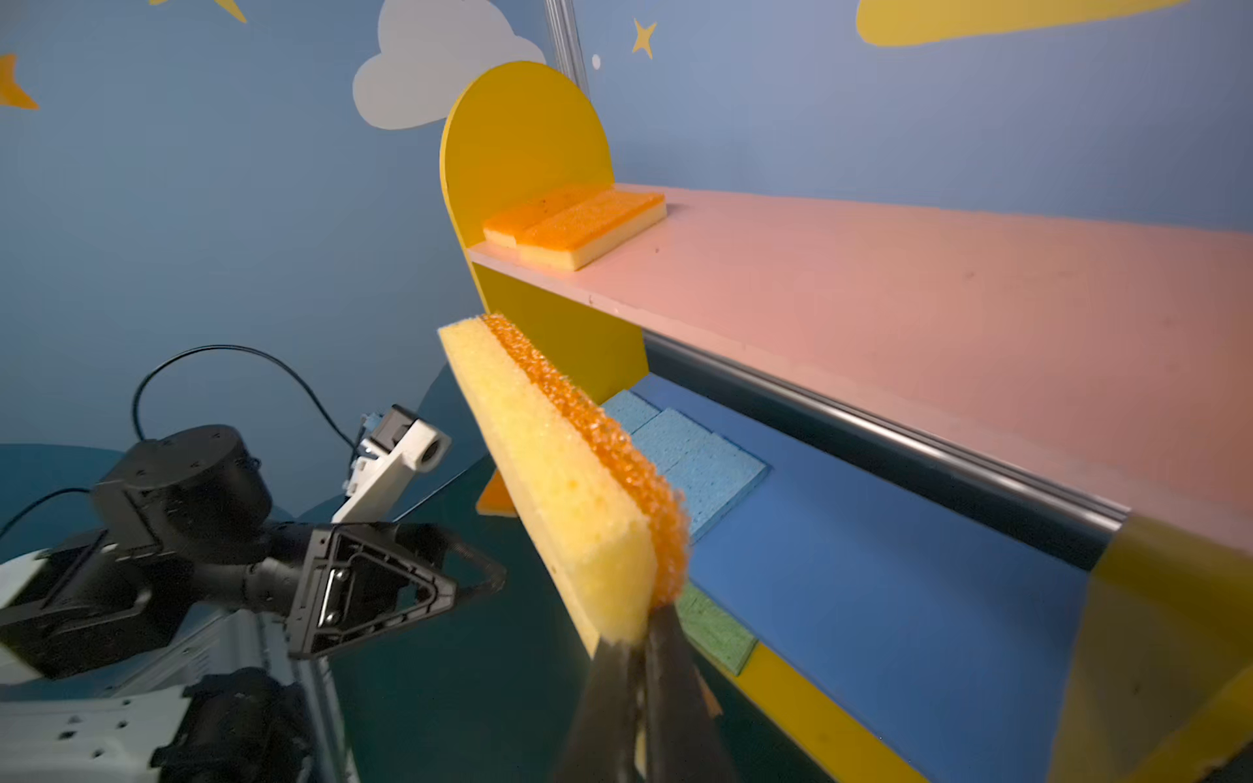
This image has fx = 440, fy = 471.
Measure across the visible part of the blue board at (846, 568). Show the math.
True span ~ 19.4 cm
Edges: (799, 671), (886, 482)
Span in pixels = sqrt((886 - 799)**2 + (671 - 482)**2) = 208 px
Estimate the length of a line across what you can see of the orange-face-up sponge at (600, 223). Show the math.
True span ~ 12.6 cm
Edges: (527, 261), (660, 193)
Span in pixels = sqrt((660 - 527)**2 + (261 - 193)**2) = 149 px
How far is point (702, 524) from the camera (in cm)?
43.3
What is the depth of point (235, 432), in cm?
29.9
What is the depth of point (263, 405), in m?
0.63
